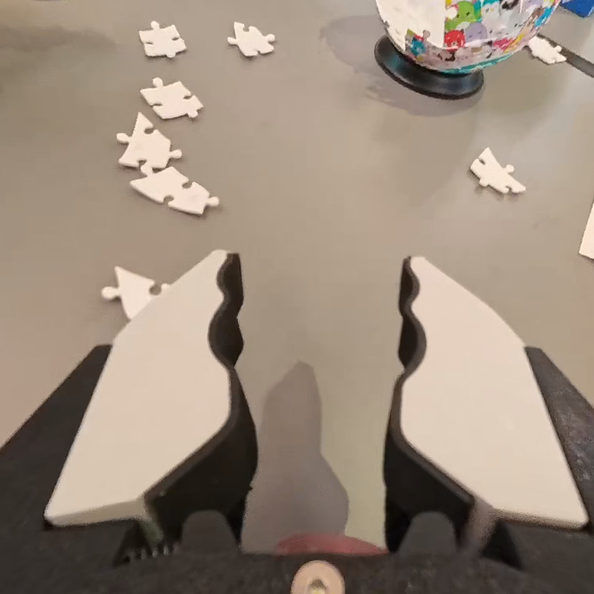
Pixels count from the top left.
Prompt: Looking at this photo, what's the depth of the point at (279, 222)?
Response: Close to 23.2 cm.

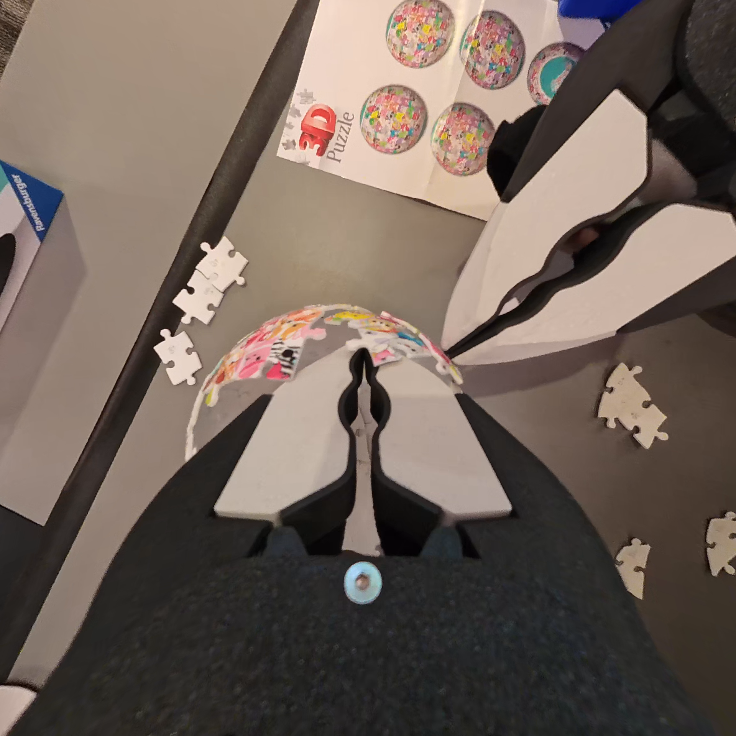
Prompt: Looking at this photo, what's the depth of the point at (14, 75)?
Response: Close to 21.0 cm.

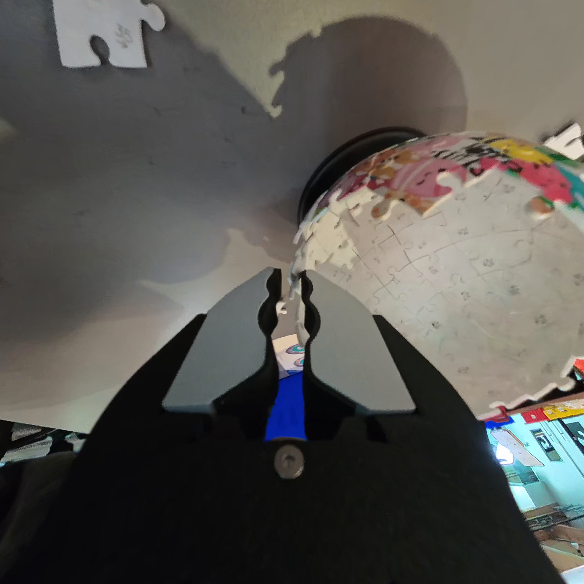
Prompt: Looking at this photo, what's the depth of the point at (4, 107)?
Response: Close to 9.0 cm.

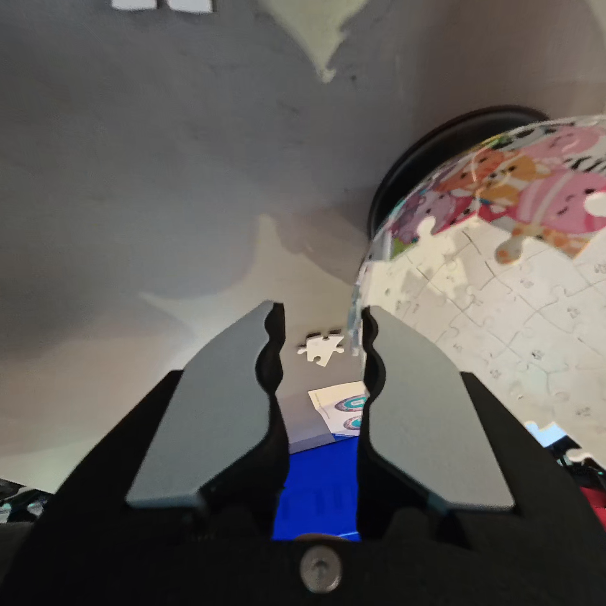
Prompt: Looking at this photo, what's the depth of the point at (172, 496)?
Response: Close to 6.0 cm.

